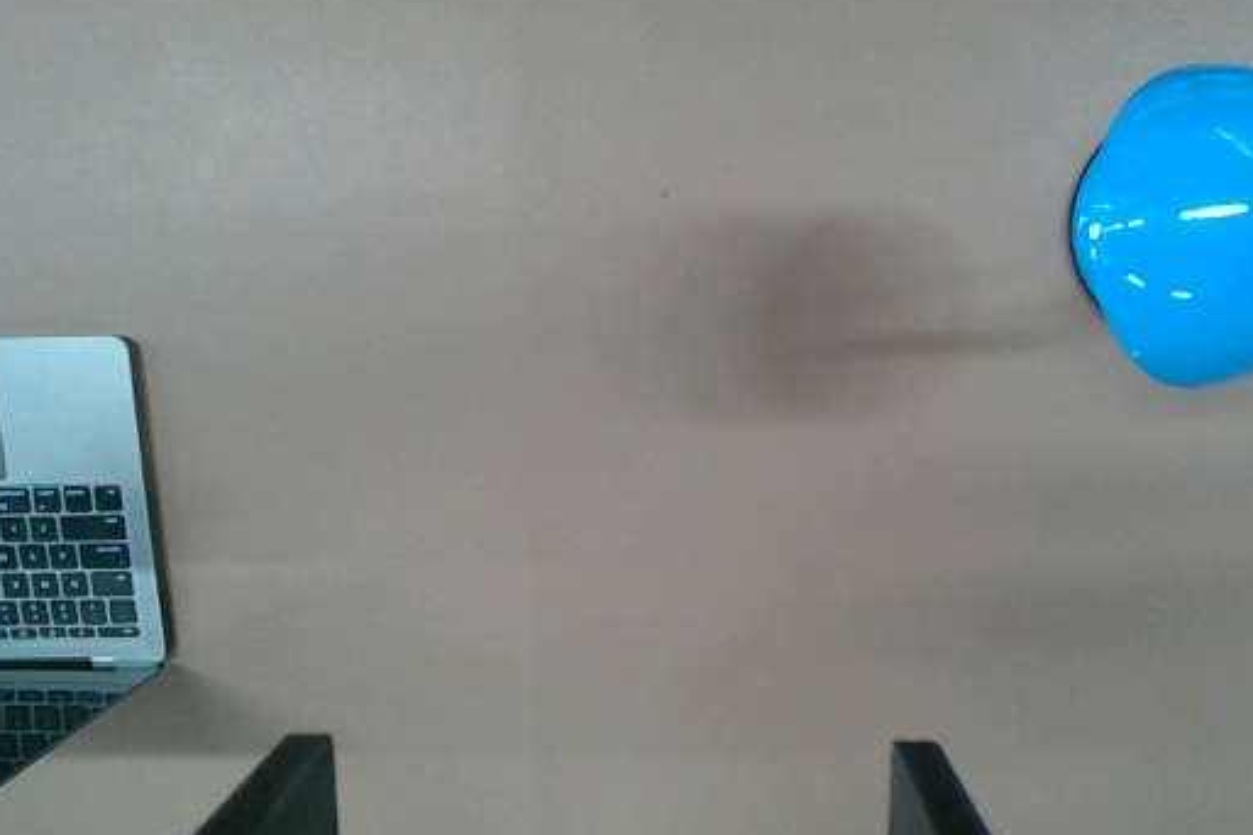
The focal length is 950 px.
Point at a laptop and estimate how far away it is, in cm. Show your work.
Pixel: (30, 577)
Edge pixels: (34, 338), (34, 760)
Size in pixels = 760 - 338 = 422 px
Actual size ≈ 24.8 cm
Depth = focal length · actual size / size in pixels = 950 · 24.8 / 422 = 55.8 cm
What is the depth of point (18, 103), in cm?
55.3
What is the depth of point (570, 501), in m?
0.59
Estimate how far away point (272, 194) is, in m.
0.56
